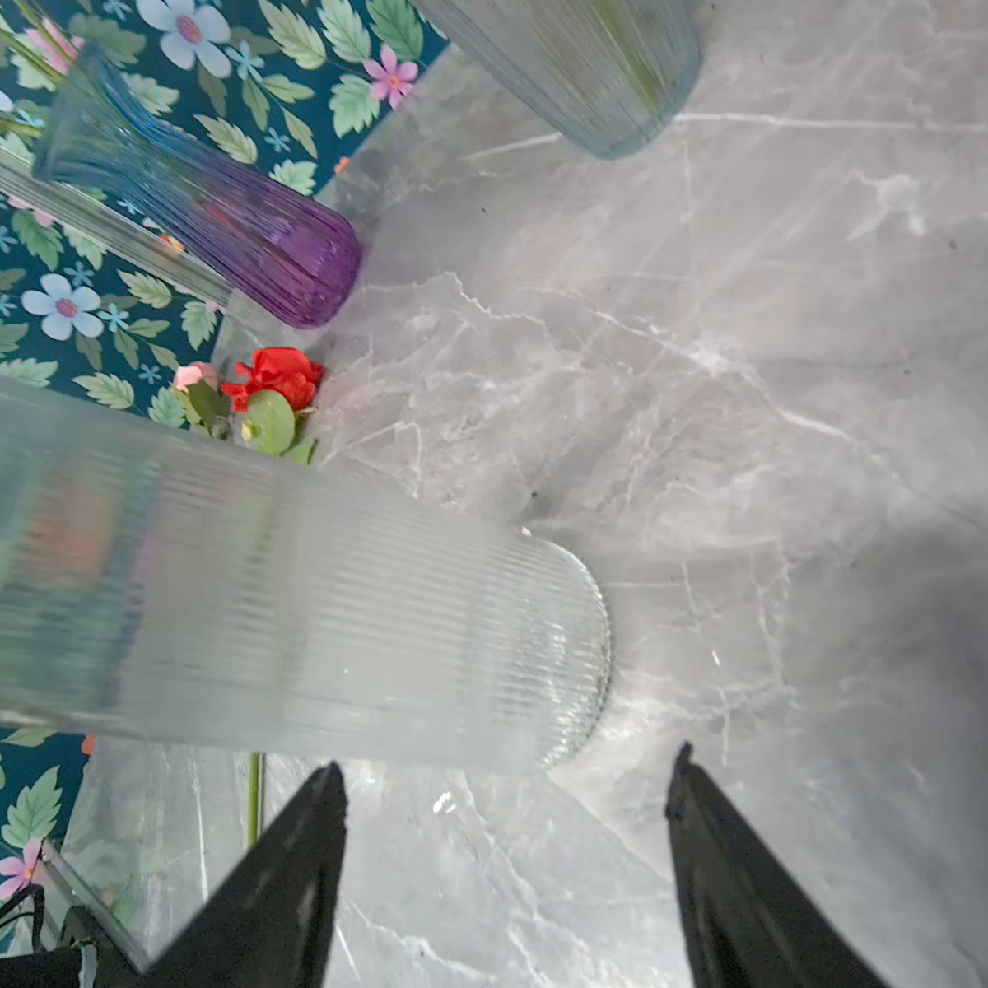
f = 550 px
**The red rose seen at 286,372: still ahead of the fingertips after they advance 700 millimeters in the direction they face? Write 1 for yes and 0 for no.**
0

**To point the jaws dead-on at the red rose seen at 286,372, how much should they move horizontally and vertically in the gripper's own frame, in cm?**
Shift 17.3 centimeters to the left and 4.8 centimeters down.

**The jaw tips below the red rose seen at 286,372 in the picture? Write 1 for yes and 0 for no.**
1.

